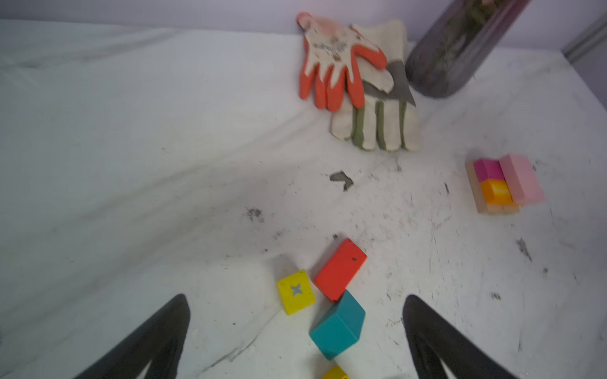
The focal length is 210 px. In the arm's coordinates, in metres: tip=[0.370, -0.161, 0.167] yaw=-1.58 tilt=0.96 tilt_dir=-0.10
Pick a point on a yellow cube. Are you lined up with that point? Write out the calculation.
Yellow cube: pixel (296, 292)
Going straight down, the gripper lands at: (278, 309)
Gap right in the picture ≈ 0.015 m
Gap up in the picture ≈ 0.013 m
Picture right, in the arm's axes = (cos(yaw), sin(yaw)) = (cos(-1.58), sin(-1.58)) = (-0.009, -1.000)
Picture up, in the arm's axes = (-sin(yaw), cos(yaw)) = (1.000, -0.009)
Move = gap right × picture right + gap up × picture up = 0.015 × (-0.009, -1.000) + 0.013 × (1.000, -0.009) = (0.013, -0.015) m
New position = tip + move = (0.370, -0.161) + (0.013, -0.015) = (0.383, -0.176) m
Length of the move = √(0.013² + (-0.015)²) = 0.01985 m
Lined up (within 0.02 m)? 0.01985 < 0.02, so yes
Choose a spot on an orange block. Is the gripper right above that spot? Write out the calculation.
Orange block: pixel (332, 280)
Going straight down, the gripper lands at: (278, 309)
Gap right in the picture ≈ 0.055 m
Gap up in the picture ≈ 0.025 m
Picture right, in the arm's axes = (cos(yaw), sin(yaw)) = (cos(-1.58), sin(-1.58)) = (-0.009, -1.000)
Picture up, in the arm's axes = (-sin(yaw), cos(yaw)) = (1.000, -0.009)
Move = gap right × picture right + gap up × picture up = 0.055 × (-0.009, -1.000) + 0.025 × (1.000, -0.009) = (0.025, -0.055) m
New position = tip + move = (0.370, -0.161) + (0.025, -0.055) = (0.395, -0.216) m
Length of the move = √(0.025² + (-0.055)²) = 0.060 m
Lined up (within 0.02 m)? 0.060 ≥ 0.02, so no
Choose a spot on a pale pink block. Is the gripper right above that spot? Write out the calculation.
Pale pink block: pixel (525, 191)
Going straight down, the gripper lands at: (278, 309)
Gap right in the picture ≈ 0.299 m
Gap up in the picture ≈ 0.116 m
Picture right, in the arm's axes = (cos(yaw), sin(yaw)) = (cos(-1.58), sin(-1.58)) = (-0.009, -1.000)
Picture up, in the arm's axes = (-sin(yaw), cos(yaw)) = (1.000, -0.009)
Move = gap right × picture right + gap up × picture up = 0.299 × (-0.009, -1.000) + 0.116 × (1.000, -0.009) = (0.113, -0.300) m
New position = tip + move = (0.370, -0.161) + (0.113, -0.300) = (0.483, -0.461) m
Length of the move = √(0.113² + (-0.300)²) = 0.321 m
Lined up (within 0.02 m)? 0.321 ≥ 0.02, so no
